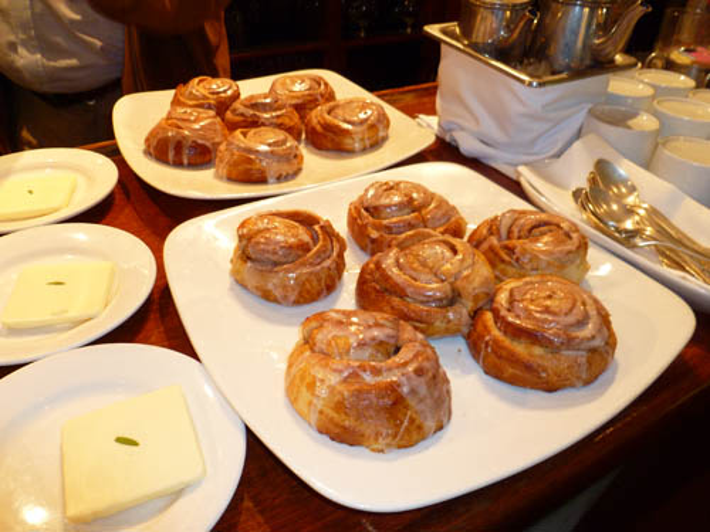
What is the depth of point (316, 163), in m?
0.731
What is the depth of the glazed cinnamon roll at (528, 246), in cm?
49.4
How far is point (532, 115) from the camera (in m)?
0.697
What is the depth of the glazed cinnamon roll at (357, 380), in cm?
37.0
